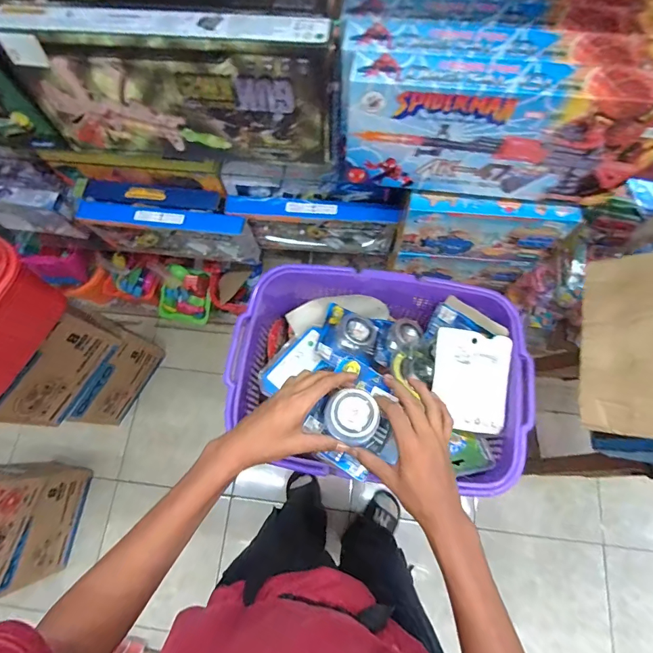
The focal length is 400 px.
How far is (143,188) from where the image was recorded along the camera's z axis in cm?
83.6

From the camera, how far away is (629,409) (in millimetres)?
557

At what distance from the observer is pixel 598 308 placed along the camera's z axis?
610 mm

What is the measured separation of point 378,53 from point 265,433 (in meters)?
0.470

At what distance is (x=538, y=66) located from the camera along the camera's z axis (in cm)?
46.8

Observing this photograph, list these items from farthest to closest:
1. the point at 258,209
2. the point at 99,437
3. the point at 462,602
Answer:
1. the point at 99,437
2. the point at 258,209
3. the point at 462,602

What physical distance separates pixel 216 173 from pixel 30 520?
3.566 feet

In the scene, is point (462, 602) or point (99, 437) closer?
point (462, 602)

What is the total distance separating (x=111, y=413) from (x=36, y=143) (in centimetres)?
92.1

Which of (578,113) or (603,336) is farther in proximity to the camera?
(603,336)

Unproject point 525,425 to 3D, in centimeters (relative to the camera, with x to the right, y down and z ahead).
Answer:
(26.4, 13.1, 53.5)

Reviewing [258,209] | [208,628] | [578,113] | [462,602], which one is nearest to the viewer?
[208,628]

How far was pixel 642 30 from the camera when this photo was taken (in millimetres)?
479

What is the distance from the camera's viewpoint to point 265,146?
24.77 inches

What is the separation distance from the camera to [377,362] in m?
0.636

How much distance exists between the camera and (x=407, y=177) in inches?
24.63

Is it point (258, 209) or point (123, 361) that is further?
point (123, 361)

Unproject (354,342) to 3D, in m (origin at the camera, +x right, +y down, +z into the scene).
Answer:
(0.044, 0.024, 0.621)

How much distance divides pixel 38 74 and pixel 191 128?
215 mm

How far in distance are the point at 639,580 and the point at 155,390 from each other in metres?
1.725

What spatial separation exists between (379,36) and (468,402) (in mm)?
498

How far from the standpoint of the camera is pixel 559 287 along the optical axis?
3.992 ft

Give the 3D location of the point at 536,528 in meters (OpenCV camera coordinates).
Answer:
(0.668, 0.642, 1.288)
